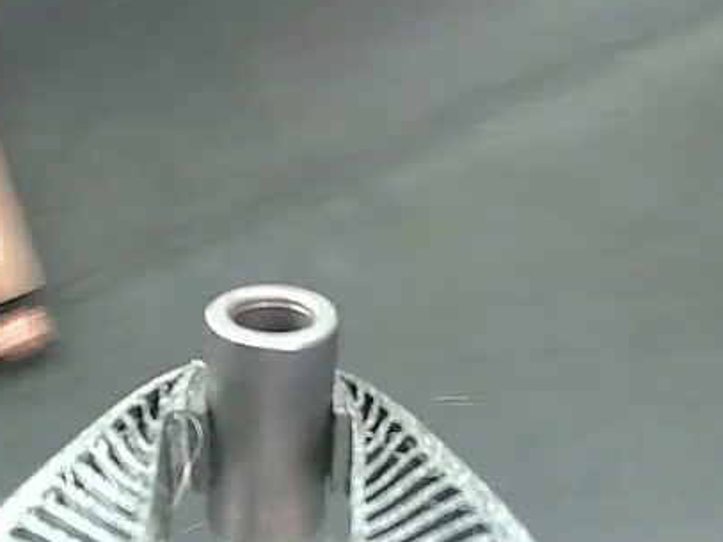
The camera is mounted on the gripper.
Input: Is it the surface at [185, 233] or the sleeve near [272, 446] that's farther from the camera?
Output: The surface at [185, 233]
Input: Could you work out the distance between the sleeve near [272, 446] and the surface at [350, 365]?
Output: 7.8 in
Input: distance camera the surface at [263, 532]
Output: 5.0 in
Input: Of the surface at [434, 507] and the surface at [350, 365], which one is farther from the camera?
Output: The surface at [350, 365]
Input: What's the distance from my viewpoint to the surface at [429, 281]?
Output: 13.0 in
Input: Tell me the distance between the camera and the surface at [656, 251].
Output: 13.1 in
